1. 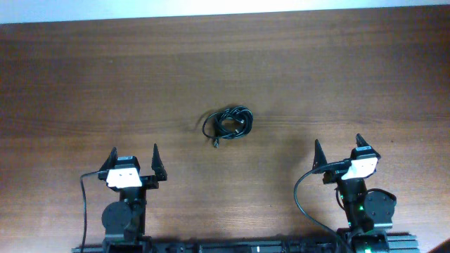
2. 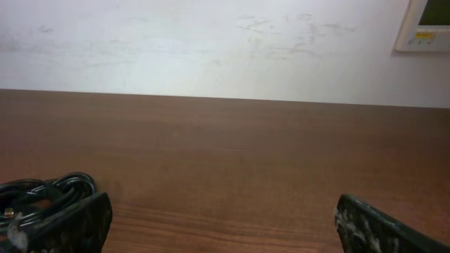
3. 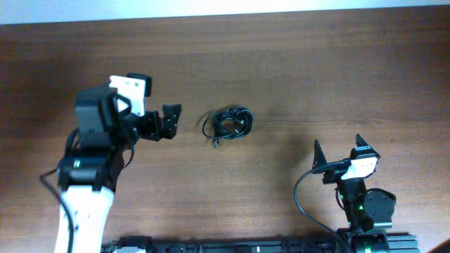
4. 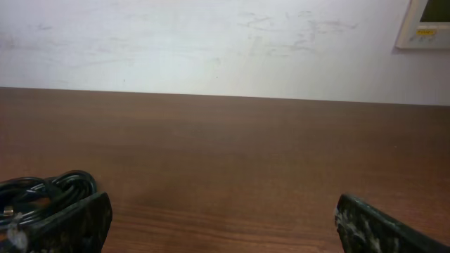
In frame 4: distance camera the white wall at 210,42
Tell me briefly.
Around 56.9 cm.
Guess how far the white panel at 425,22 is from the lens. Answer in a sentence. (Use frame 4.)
The depth is 49.1 cm.
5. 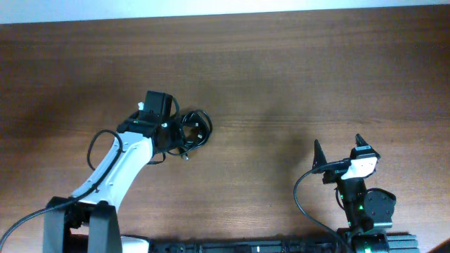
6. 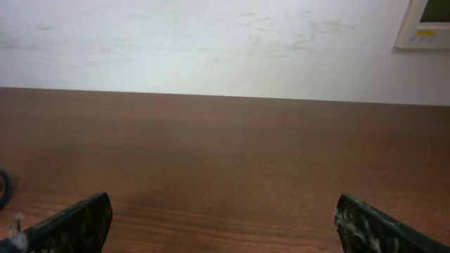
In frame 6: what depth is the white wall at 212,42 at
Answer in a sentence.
I'd estimate 56.8 cm.
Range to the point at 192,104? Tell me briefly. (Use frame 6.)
Roughly 58.8 cm.
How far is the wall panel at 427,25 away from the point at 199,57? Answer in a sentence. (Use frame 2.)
It comes to 51.7 cm.
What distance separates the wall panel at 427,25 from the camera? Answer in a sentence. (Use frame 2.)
That's 49.3 cm.
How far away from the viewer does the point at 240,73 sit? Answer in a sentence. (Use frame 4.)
That's 59.9 cm.
